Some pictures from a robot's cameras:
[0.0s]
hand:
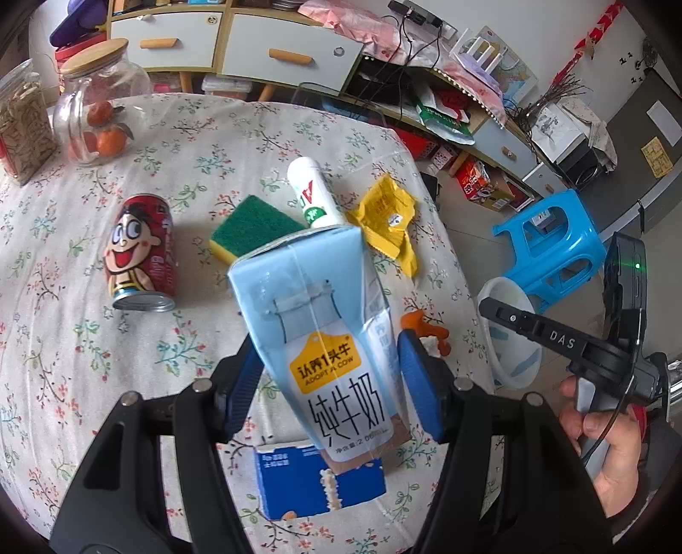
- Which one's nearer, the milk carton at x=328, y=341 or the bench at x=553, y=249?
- the milk carton
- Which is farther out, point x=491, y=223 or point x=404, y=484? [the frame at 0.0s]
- point x=491, y=223
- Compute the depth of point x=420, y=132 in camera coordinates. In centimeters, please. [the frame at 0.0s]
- 94.5 centimeters
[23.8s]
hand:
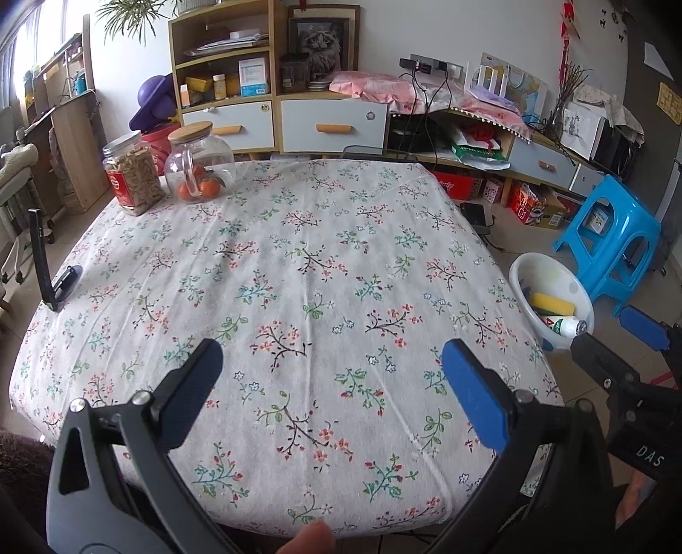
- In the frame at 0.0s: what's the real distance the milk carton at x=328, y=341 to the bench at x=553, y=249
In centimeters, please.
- 106.3 centimeters
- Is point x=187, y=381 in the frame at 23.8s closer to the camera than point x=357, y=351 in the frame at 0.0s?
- yes
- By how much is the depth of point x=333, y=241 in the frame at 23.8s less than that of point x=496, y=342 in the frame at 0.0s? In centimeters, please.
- 9.1 centimeters
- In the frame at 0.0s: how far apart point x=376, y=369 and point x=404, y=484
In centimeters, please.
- 17.6 centimeters
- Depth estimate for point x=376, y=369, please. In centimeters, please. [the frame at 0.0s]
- 10.2 centimeters
